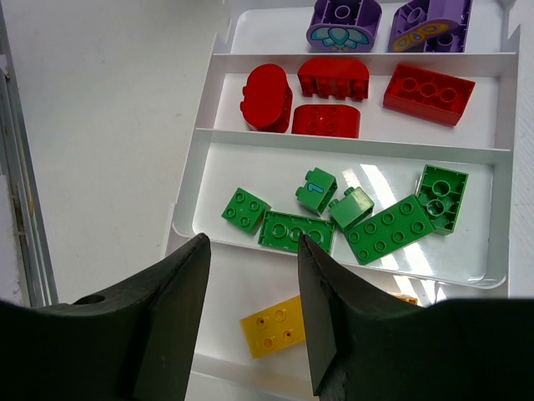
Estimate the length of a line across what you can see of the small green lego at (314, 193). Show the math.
Physical span ~ 3.3 cm
Endpoints: (306, 207), (327, 173)
Apparent span = sqrt((327 - 306)**2 + (207 - 173)**2) = 40 px
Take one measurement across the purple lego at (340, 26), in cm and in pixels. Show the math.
Physical span ~ 6.1 cm
Endpoints: (310, 26), (378, 26)
Apparent span = 378 - 310 = 68 px
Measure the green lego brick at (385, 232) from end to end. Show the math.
Physical span ~ 6.3 cm
Endpoints: (353, 250), (424, 212)
Apparent span = sqrt((424 - 353)**2 + (250 - 212)**2) = 81 px
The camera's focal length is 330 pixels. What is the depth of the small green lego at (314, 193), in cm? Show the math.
Distance = focal length * physical span / apparent span = 330 * 3.3 / 40 = 27.2 cm
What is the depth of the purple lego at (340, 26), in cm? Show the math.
Distance = focal length * physical span / apparent span = 330 * 6.1 / 68 = 29.6 cm
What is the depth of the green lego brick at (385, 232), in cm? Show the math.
Distance = focal length * physical span / apparent span = 330 * 6.3 / 81 = 25.7 cm
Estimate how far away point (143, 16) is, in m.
0.408
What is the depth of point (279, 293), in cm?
29.3
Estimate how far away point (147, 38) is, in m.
0.399
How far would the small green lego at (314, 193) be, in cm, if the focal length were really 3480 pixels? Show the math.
Distance = focal length * physical span / apparent span = 3480 * 3.3 / 40 = 287.1 cm
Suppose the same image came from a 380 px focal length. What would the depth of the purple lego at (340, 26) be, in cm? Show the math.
Distance = focal length * physical span / apparent span = 380 * 6.1 / 68 = 34.1 cm
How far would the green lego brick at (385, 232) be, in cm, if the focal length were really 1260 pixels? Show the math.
Distance = focal length * physical span / apparent span = 1260 * 6.3 / 81 = 98.0 cm
